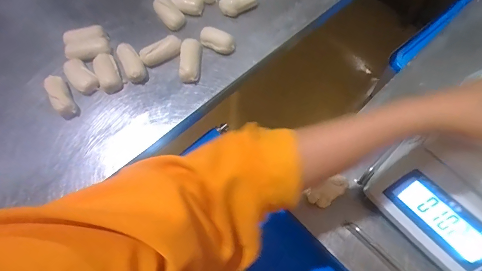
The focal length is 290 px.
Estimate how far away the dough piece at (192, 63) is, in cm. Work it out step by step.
Opposite edges: (192, 38), (189, 83)
Physical size: about 9.9 cm
Apparent size = sqrt((192 - 189)^2 + (83 - 38)^2) = 45 px
Distance = focal length * physical size / apparent size = 290 * 9.9 / 45 = 63.8 cm
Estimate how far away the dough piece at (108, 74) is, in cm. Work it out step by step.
Opposite edges: (100, 54), (114, 93)
Physical size: about 9.0 cm
Apparent size = sqrt((114 - 100)^2 + (93 - 54)^2) = 41 px
Distance = focal length * physical size / apparent size = 290 * 9.0 / 41 = 63.7 cm
